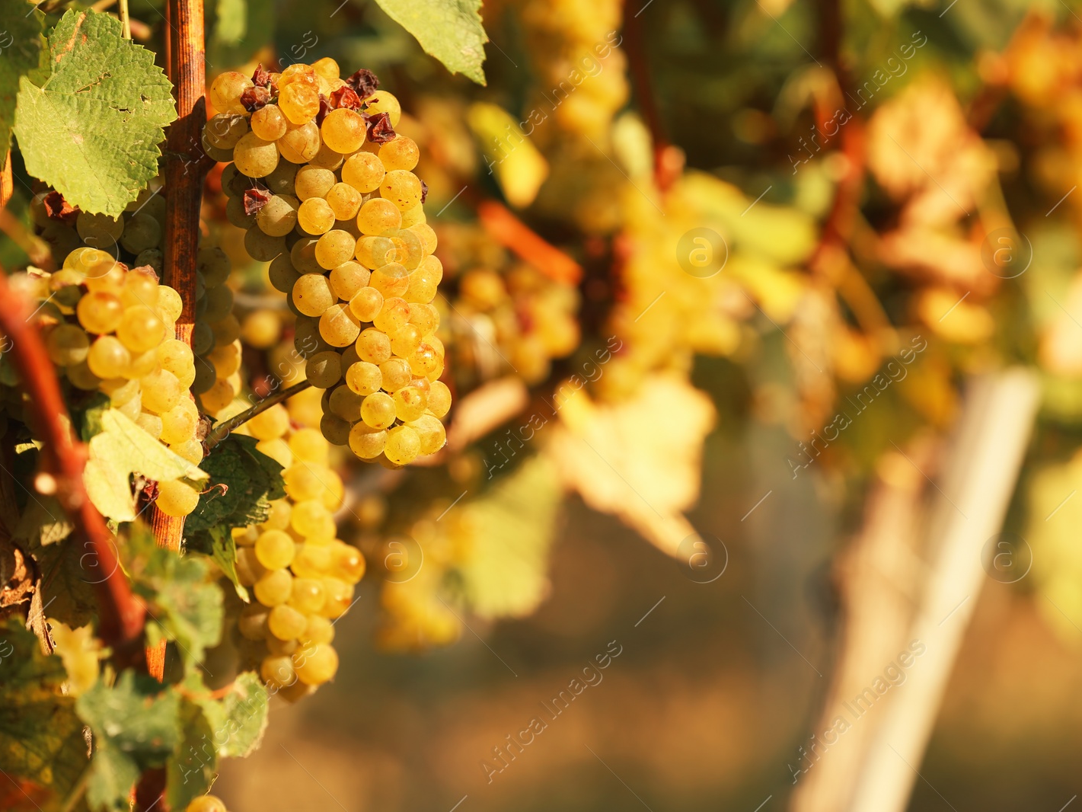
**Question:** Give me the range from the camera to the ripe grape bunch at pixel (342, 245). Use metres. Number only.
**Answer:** 0.46

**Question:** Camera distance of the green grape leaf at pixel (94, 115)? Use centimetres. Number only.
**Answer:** 47

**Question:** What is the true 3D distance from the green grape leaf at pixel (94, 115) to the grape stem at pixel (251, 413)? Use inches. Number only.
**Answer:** 5

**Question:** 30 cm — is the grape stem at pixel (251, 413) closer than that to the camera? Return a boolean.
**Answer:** False

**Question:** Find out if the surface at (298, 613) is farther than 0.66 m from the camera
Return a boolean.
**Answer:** False

